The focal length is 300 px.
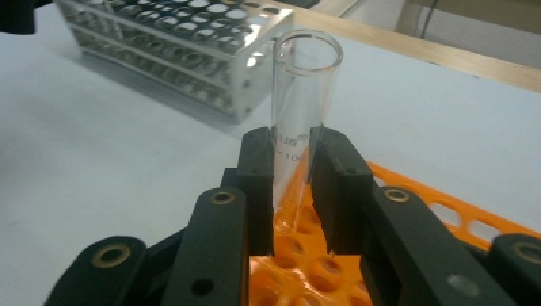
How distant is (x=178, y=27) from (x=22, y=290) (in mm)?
226

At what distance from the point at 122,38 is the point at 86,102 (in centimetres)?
7.7

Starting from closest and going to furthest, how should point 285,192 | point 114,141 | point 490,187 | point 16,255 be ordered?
1. point 285,192
2. point 16,255
3. point 490,187
4. point 114,141

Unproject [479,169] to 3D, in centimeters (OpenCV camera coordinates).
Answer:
(18.0, 1.5, 25.2)

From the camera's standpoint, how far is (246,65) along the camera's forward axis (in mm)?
254

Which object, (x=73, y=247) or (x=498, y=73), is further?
(x=498, y=73)

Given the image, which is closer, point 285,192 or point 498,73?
point 285,192

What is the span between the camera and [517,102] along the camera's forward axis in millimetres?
315

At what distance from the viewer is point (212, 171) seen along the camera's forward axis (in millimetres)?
249

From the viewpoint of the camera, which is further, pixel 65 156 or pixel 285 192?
pixel 65 156

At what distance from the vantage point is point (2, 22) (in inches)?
6.15

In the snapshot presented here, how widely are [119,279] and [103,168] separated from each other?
9.01 inches

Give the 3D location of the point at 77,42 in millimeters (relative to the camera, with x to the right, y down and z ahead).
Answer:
(-233, -134, 355)

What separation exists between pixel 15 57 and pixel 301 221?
16.21 inches

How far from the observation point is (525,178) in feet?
0.809

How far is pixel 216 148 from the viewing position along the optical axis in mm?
267

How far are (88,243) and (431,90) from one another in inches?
14.05

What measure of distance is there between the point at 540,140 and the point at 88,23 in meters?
0.477

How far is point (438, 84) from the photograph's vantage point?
33.5 cm

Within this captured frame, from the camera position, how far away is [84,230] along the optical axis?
8.31 inches

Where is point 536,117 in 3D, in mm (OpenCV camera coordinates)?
(271, -37, 299)

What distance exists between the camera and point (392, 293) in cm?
6.6

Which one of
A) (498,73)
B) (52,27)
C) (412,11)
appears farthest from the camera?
(412,11)
